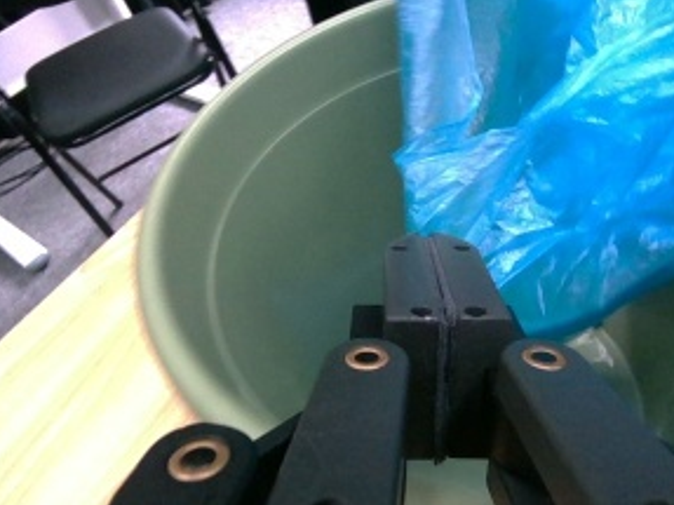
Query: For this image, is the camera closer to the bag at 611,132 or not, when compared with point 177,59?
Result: Yep.
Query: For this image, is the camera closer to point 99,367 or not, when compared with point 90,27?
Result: Yep.
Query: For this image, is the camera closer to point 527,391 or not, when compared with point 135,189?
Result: Yep.
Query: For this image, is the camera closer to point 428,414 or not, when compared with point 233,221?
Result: Yep.
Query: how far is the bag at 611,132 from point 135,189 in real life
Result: 158.3 centimeters.
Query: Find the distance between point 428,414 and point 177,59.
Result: 113.1 centimeters.
